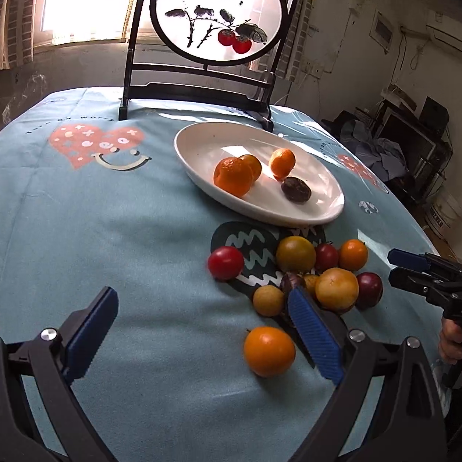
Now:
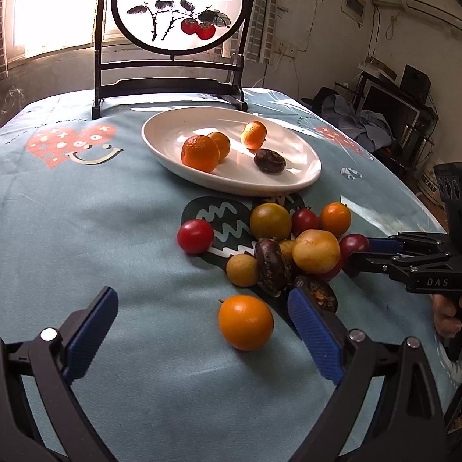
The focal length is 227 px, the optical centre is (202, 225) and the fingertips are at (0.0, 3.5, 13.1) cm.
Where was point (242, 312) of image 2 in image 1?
[270, 343]
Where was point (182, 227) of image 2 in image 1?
[213, 253]
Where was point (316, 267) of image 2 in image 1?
[336, 304]
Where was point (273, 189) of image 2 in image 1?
[300, 221]
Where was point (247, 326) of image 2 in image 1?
[269, 355]
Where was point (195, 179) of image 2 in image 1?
[226, 202]
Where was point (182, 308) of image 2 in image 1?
[209, 333]
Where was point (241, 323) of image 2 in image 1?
[265, 352]
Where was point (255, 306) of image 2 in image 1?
[279, 338]
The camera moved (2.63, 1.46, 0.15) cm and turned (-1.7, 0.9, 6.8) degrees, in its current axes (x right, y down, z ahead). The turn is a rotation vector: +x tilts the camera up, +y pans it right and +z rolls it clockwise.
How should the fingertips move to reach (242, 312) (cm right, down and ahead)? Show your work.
In image 1: (270, 343)
Lens distortion: too large to triangulate
Depth by eye ≈ 12.8 cm
Right of the camera ≈ 2.4 cm
Down from the camera ≈ 5.2 cm
Offset = (right, down, depth) - fingertips = (2.4, 5.2, 12.8) - (0.0, 3.5, 13.1) = (2.4, 1.7, -0.3) cm
Would closing now pinch that exact spot? maybe
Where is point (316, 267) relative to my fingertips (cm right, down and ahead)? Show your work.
In image 1: (336, 304)
Lens distortion: too large to triangulate
Depth by eye ≈ 15.1 cm
Right of the camera ≈ 8.4 cm
Down from the camera ≈ 3.1 cm
Offset = (right, down, depth) - fingertips = (8.4, 3.1, 15.1) - (0.0, 3.5, 13.1) = (8.4, -0.4, 2.0) cm
Would closing now pinch that exact spot? no
